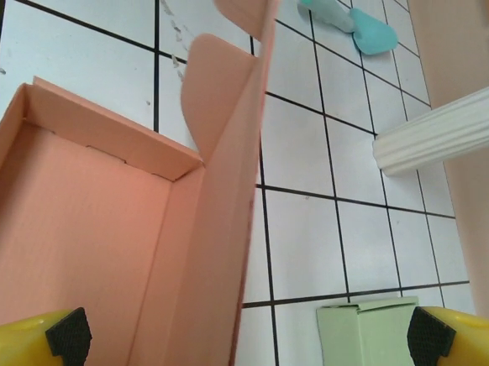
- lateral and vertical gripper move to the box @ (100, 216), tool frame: 0.090 m left; 0.025 m down
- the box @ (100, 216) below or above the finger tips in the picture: above
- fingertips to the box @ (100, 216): 0.146 m
